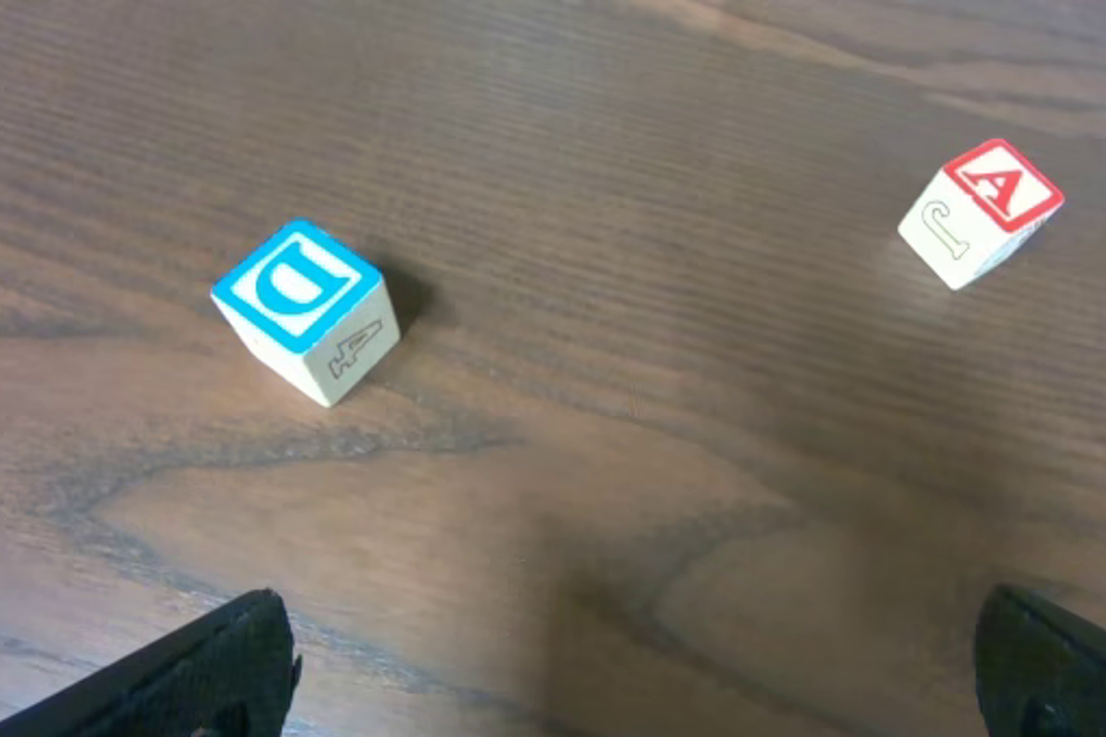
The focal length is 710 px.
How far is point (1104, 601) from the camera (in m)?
0.189
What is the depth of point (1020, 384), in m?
0.216
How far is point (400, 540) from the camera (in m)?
0.174
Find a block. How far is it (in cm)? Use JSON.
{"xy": [304, 302], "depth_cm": 16.6}
